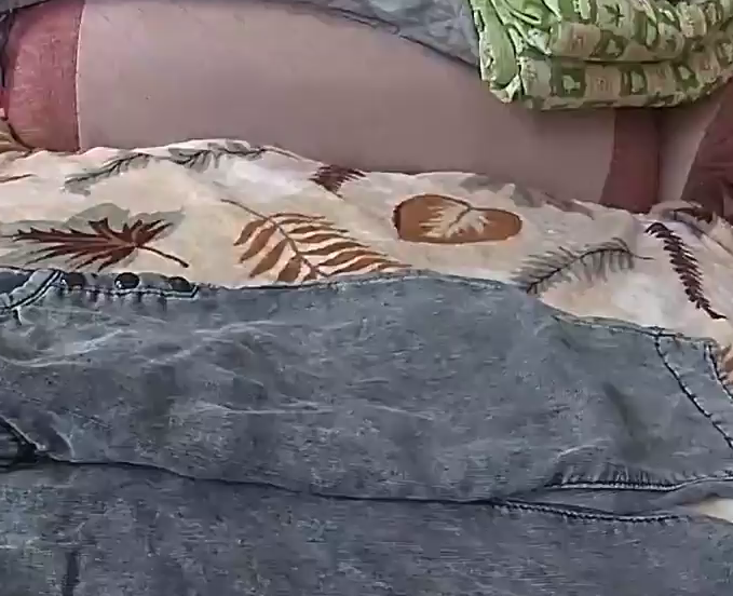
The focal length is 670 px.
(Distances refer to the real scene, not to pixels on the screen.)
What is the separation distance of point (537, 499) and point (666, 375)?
0.203 meters

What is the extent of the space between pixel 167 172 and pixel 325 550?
43.2 cm

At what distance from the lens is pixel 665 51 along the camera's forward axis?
2.201 feet

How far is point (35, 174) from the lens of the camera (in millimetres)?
569

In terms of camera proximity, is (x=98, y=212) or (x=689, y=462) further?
(x=98, y=212)

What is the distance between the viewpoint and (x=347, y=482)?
0.280 metres

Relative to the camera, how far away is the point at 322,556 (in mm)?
251

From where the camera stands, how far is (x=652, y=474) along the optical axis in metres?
0.337

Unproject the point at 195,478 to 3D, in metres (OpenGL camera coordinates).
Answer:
(-0.071, -0.076, -0.264)

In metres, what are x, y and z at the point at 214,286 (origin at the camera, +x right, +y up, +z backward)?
(-0.095, 0.008, -0.411)

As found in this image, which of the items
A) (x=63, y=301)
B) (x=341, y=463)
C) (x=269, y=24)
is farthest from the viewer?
(x=269, y=24)

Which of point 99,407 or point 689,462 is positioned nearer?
point 99,407

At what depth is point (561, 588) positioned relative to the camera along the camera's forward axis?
262 millimetres

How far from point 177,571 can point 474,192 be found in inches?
22.19

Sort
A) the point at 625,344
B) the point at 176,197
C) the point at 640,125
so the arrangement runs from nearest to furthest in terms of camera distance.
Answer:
the point at 625,344
the point at 176,197
the point at 640,125

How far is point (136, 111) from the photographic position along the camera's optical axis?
0.670m

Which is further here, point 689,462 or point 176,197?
point 176,197

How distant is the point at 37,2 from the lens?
638mm

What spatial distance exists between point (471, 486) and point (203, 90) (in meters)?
0.539

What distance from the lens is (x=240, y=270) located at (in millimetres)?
459

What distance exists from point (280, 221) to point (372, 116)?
25.5 cm

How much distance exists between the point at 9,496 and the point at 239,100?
54.0 cm

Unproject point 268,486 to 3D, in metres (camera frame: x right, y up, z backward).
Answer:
(-0.041, -0.081, -0.274)
